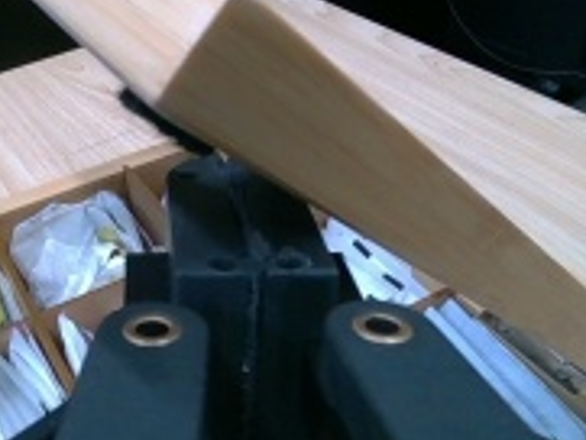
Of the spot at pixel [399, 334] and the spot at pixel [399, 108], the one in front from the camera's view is the spot at pixel [399, 334].
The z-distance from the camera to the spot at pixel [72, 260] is 0.282 m.
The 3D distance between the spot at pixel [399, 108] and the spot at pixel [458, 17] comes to 1.329 m.
